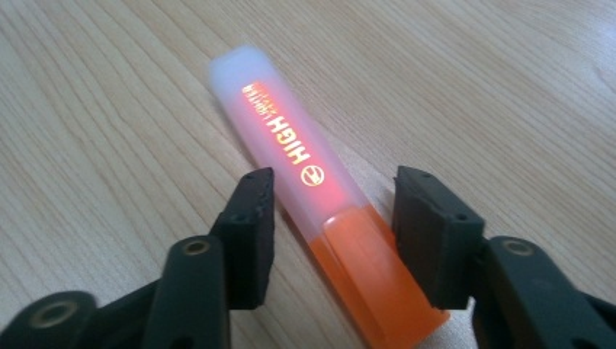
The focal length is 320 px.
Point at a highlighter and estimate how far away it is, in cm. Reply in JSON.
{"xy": [347, 234], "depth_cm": 9.1}
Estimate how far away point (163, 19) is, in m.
0.152
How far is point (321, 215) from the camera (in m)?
0.103
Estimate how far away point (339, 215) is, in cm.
10.2
